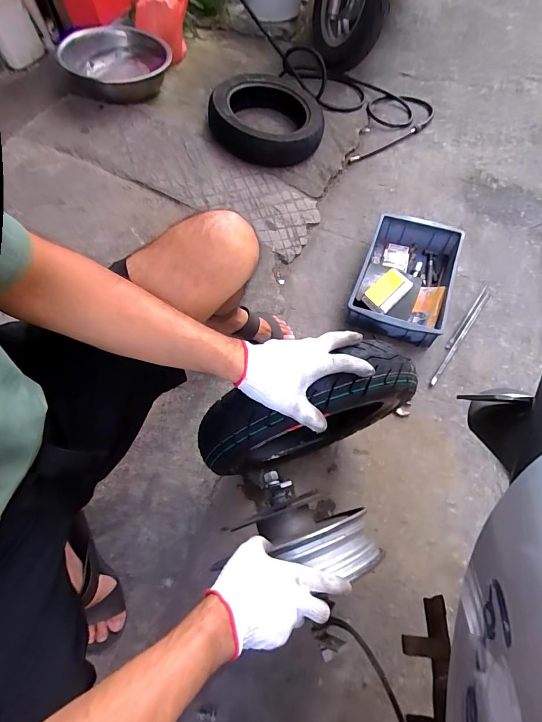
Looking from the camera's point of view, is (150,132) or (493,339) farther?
(150,132)

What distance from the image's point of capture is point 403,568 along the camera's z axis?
2.359ft

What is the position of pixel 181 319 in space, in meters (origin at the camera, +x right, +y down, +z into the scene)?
(-0.103, -0.047, 0.420)

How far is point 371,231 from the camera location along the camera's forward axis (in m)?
1.18

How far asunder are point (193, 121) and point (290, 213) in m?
0.50

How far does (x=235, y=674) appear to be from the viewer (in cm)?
63.7

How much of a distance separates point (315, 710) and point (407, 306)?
883 mm

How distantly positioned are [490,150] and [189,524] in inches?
63.45

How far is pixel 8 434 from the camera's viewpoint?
1.056 feet

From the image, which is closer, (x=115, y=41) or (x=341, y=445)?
(x=341, y=445)

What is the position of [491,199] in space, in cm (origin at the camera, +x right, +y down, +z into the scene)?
(74.2, -54.2, 123.1)

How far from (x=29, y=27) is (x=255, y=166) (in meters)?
1.06

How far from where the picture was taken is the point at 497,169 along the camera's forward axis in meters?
1.31

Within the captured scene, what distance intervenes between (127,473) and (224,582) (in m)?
0.43

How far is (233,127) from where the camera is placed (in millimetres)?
1168

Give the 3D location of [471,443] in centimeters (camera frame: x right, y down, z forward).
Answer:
(45.9, 18.9, 84.0)

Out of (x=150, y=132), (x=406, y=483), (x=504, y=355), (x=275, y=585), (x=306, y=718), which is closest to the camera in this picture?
(x=275, y=585)

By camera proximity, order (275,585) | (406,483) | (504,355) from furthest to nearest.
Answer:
1. (504,355)
2. (406,483)
3. (275,585)

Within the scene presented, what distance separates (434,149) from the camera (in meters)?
1.38

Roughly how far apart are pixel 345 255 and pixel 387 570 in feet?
2.78

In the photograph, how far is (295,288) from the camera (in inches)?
42.63

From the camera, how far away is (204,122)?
1260 millimetres

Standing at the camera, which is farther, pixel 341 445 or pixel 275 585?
pixel 341 445
